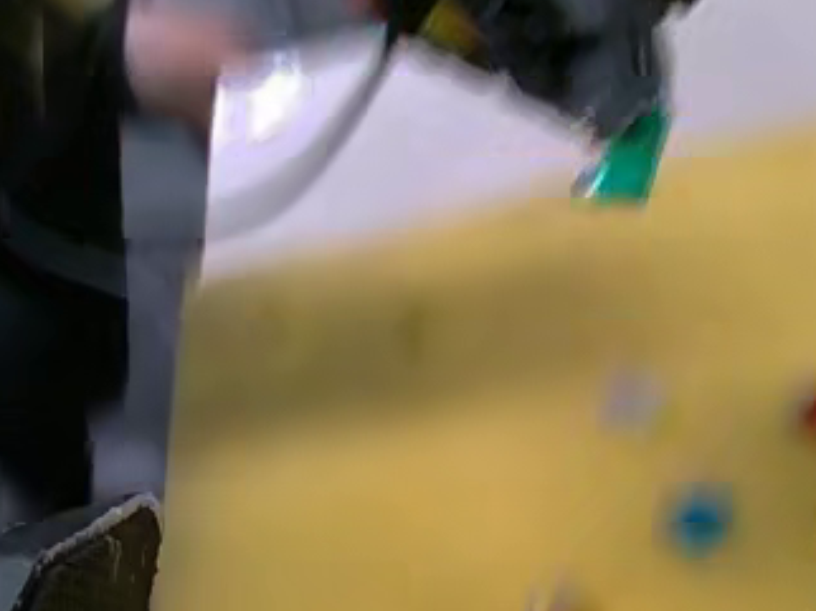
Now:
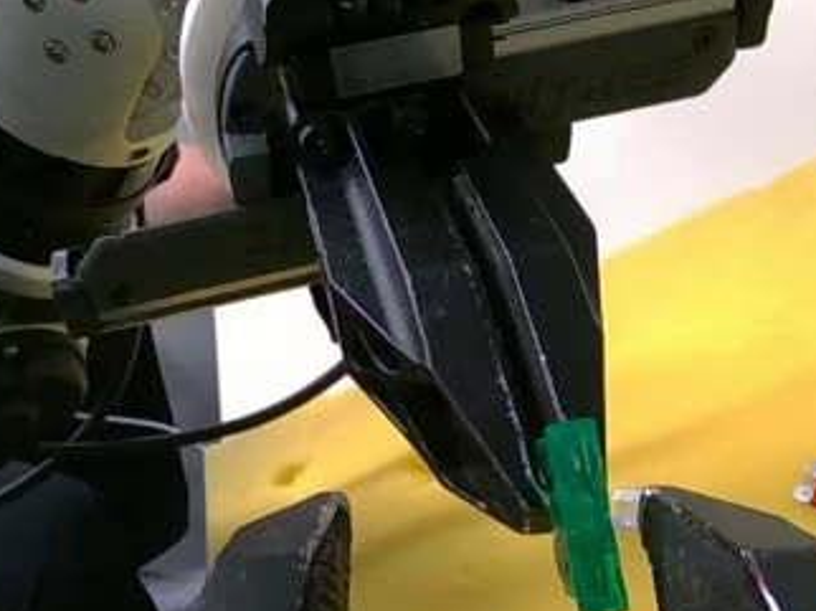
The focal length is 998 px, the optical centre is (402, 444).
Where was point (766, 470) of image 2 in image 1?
[756, 390]
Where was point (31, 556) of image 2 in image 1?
out of view
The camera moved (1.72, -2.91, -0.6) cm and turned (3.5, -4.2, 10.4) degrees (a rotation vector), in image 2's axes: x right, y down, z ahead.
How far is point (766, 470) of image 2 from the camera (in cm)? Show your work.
In image 1: (756, 390)
Lens distortion: small
Without the rotation = (756, 390) rotated by (-3.5, 4.2, -10.4) degrees = (828, 379)
Shift in y = 379 − 470 = -91 px
Pixels from centre = 379 − 444 = -65 px
Depth = (focal length × move down − pixels from centre × move ahead) ÷ shift = (998 × (-2.91) − (-65) × (-0.6)) ÷ (-91) = (-2904.18 − 39) ÷ (-91) = -2943.18 ÷ (-91) = 32.3 cm
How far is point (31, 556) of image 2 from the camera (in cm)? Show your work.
In image 1: out of view, so can't triangulate
Estimated depth ≈ 63.0 cm
